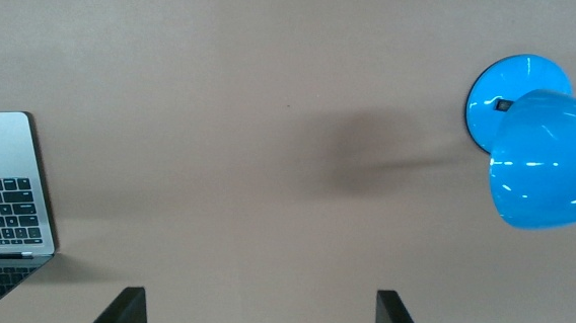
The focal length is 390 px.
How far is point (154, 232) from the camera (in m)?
0.571
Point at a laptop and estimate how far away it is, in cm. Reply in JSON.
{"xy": [9, 244], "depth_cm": 56.7}
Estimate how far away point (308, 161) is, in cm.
54.7
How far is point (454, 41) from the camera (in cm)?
50.8
